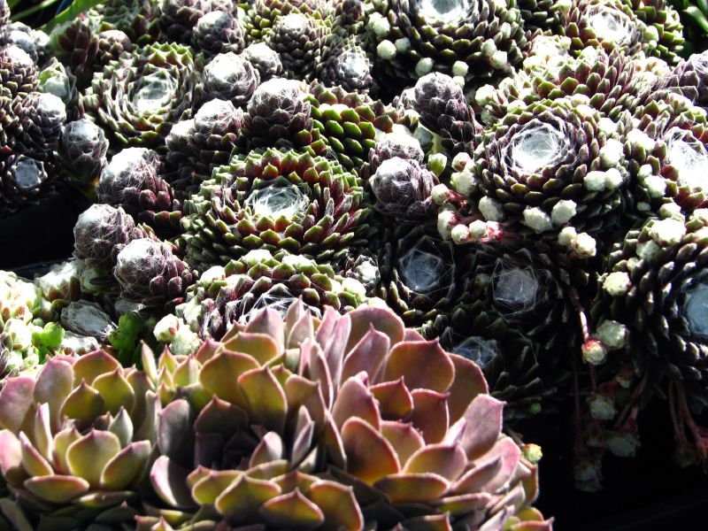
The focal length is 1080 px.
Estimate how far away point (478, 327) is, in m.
0.325
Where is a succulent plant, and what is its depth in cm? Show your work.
Pixel: (539, 177)
Endpoints: (442, 209), (622, 152)
Size in the image = sqrt((622 - 442)^2 + (209 - 152)^2) = 189 px
Physical size: about 5.5 cm
Distance from the camera = focal length * physical size / size in the image = 1080 * 5.5 / 189 = 31.4 cm
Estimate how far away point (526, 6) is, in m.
0.388
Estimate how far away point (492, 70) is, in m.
0.377
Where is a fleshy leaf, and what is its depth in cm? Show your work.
Pixel: (412, 488)
Endpoints: (375, 487), (449, 485)
Size in the image = sqrt((449 - 375)^2 + (487 - 485)^2) = 74 px
Physical size: about 1.6 cm
Distance from the camera = focal length * physical size / size in the image = 1080 * 1.6 / 74 = 23.4 cm
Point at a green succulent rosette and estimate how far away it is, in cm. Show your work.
Pixel: (143, 95)
Endpoints: (102, 126), (192, 56)
Size in the image = sqrt((192 - 102)^2 + (126 - 56)^2) = 114 px
Physical size: about 4.0 cm
Distance from the camera = focal length * physical size / size in the image = 1080 * 4.0 / 114 = 37.9 cm
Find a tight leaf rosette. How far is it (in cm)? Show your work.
Pixel: (276, 208)
Endpoints: (184, 219), (363, 199)
Size in the image = sqrt((363 - 184)^2 + (219 - 199)^2) = 180 px
Physical size: about 5.6 cm
Distance from the camera = focal length * physical size / size in the image = 1080 * 5.6 / 180 = 33.6 cm
